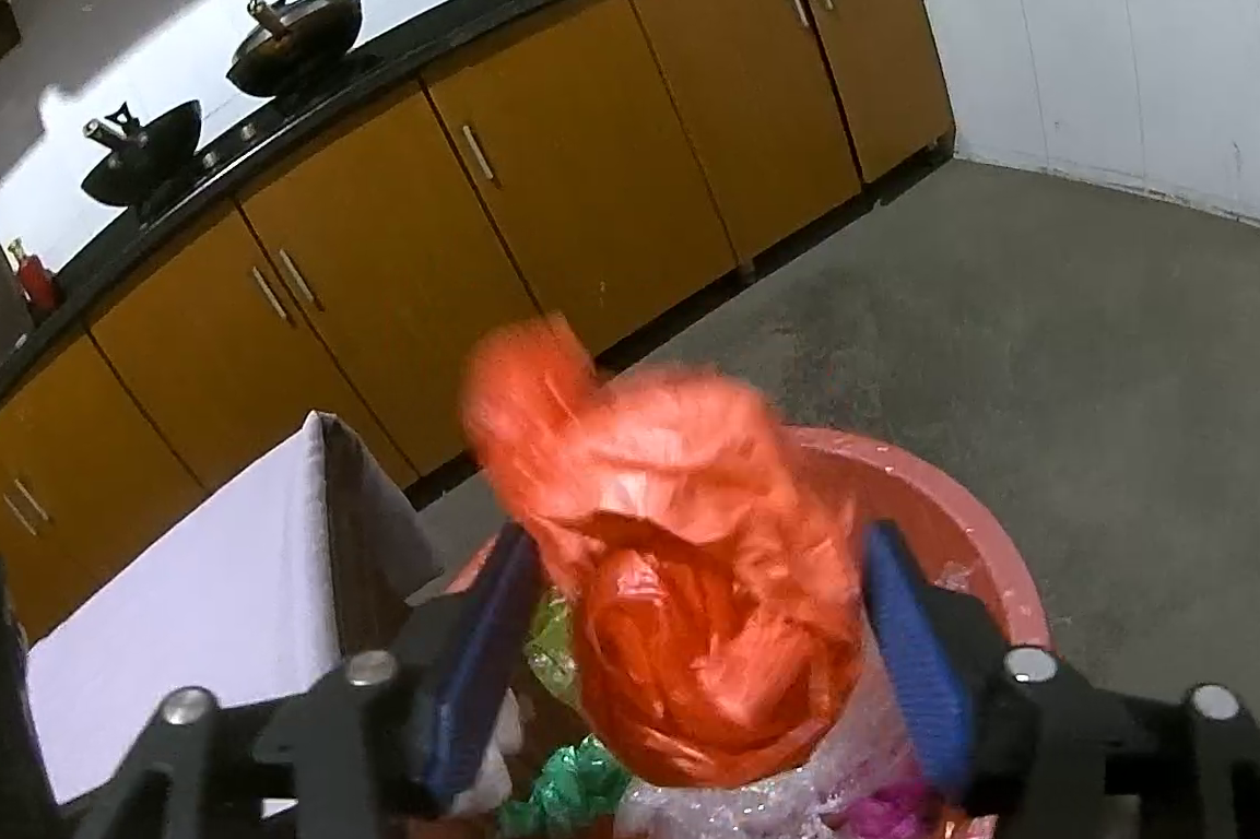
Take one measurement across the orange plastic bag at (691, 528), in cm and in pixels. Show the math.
Actual span: about 4.8 cm
Edge pixels: (557, 585), (799, 484)
Span in the image = sqrt((799 - 557)^2 + (585 - 484)^2) = 262 px
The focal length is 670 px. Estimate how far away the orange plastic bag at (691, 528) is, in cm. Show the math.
Distance from the camera = focal length * actual span / span in the image = 670 * 4.8 / 262 = 12.3 cm
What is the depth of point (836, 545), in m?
0.115
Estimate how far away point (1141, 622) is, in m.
0.578
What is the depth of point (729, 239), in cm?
137.4
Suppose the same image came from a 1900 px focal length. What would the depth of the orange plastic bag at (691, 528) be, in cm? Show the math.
Distance from the camera = focal length * actual span / span in the image = 1900 * 4.8 / 262 = 34.8 cm
